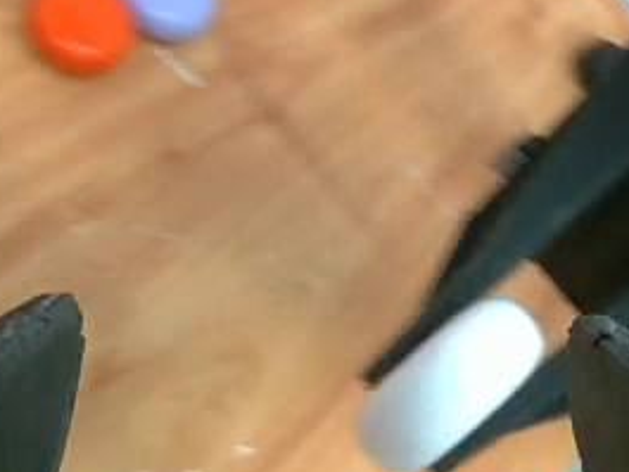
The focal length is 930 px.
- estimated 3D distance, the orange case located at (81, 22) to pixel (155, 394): 167 mm
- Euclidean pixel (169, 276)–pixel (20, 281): 66 mm
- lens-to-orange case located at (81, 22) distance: 410 mm
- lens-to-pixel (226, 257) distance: 433 mm
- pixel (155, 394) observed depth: 390 mm
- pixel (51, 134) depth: 406 mm
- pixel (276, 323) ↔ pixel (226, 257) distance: 39 mm
